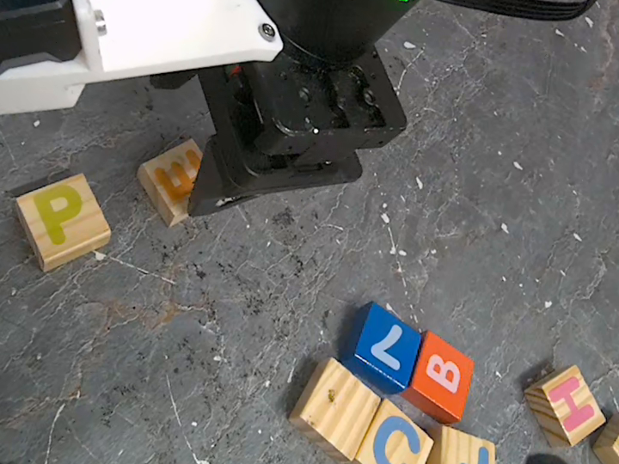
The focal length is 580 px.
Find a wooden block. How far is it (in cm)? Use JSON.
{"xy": [64, 220], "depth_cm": 24.5}
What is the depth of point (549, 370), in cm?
32.0
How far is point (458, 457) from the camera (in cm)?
26.3
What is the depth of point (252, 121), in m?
0.195
